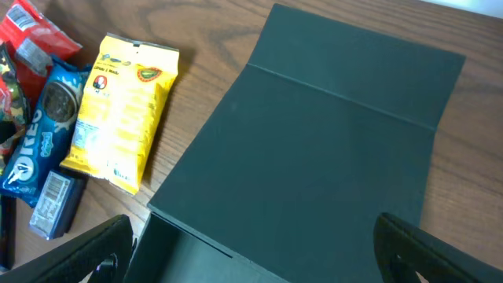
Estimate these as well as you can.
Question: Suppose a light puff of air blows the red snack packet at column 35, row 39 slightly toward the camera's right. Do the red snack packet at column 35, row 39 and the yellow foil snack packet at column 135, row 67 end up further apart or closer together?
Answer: closer together

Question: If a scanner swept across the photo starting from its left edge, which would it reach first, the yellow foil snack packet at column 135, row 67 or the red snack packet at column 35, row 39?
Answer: the red snack packet

